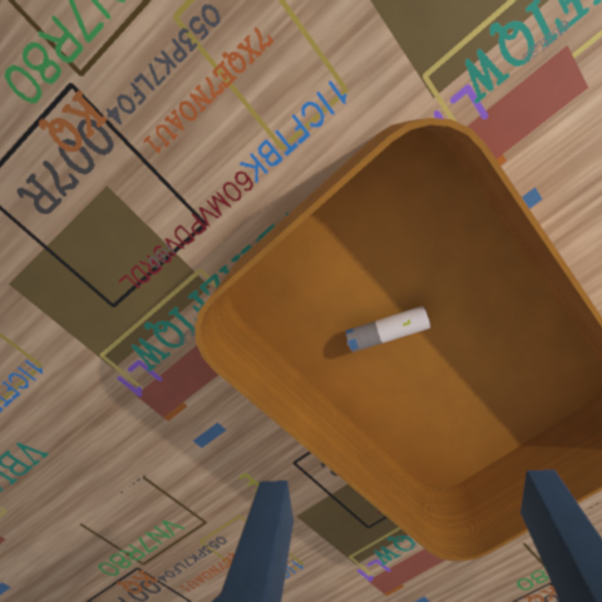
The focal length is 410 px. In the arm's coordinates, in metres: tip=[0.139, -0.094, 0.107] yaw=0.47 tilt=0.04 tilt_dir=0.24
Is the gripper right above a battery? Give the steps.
Battery: pixel (388, 329)
Going straight down, the gripper lands at: (369, 299)
Gap right in the picture ~ 0.010 m
Gap up in the picture ~ -0.014 m
Picture right, in the arm's axes = (cos(yaw), sin(yaw)) = (cos(0.47), sin(0.47)) = (0.892, 0.453)
Picture up, in the arm's axes = (-sin(yaw), cos(yaw)) = (-0.453, 0.892)
Move = gap right * picture right + gap up * picture up = 0.010 * (0.892, 0.453) + (-0.014) * (-0.453, 0.892) = (0.015, -0.008) m
Target = tip + move = (0.139, -0.094) + (0.015, -0.008) = (0.154, -0.102) m
Distance to move = sqrt(0.015**2 + (-0.008)**2) = 0.017 m
Lined up (within 0.02 m)? 0.017 < 0.02, so yes
